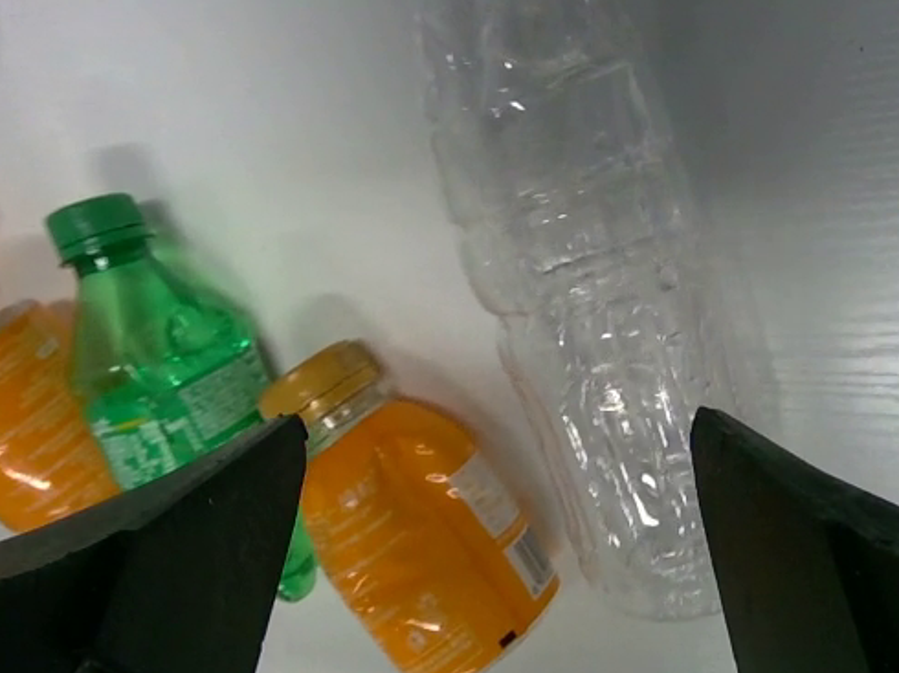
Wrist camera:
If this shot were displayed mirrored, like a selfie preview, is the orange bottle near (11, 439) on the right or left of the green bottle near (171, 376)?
Right

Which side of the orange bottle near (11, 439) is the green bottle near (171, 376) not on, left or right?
Left

